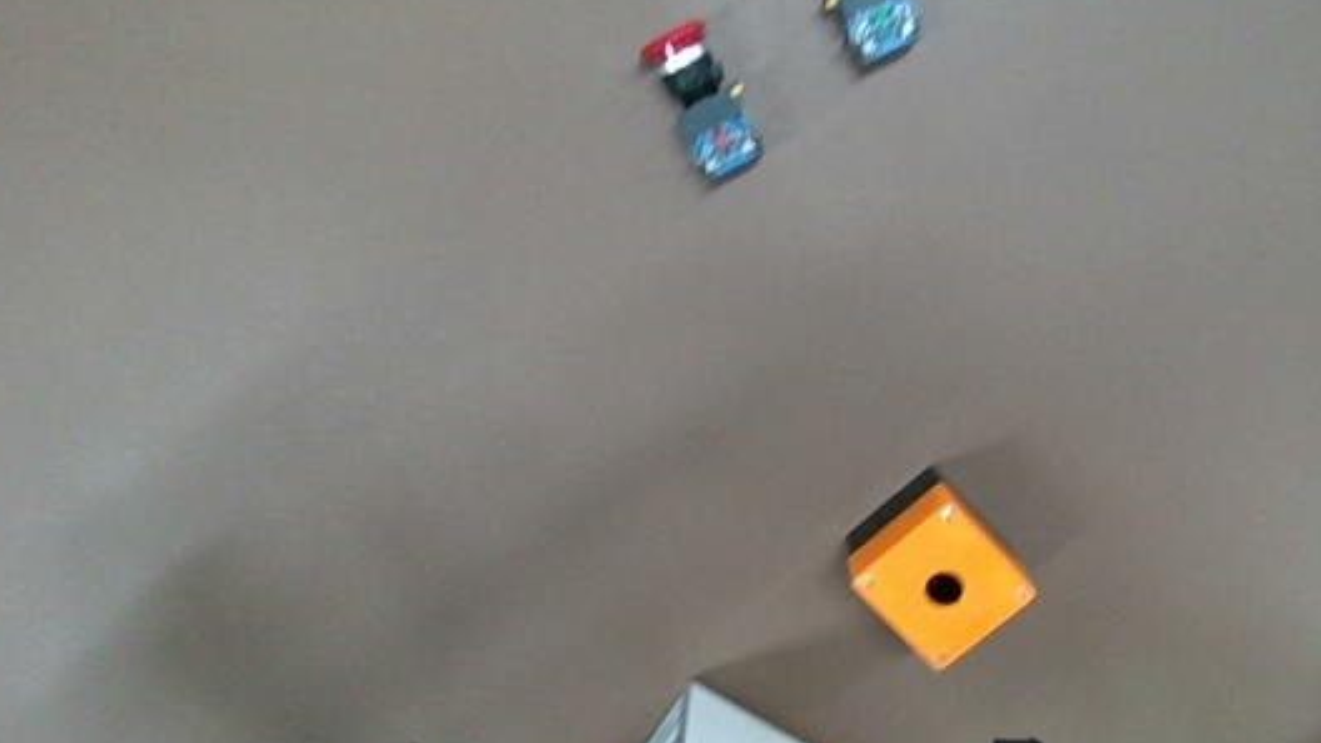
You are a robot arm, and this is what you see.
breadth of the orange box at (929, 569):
9.9 centimeters
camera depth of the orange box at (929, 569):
53.6 centimeters
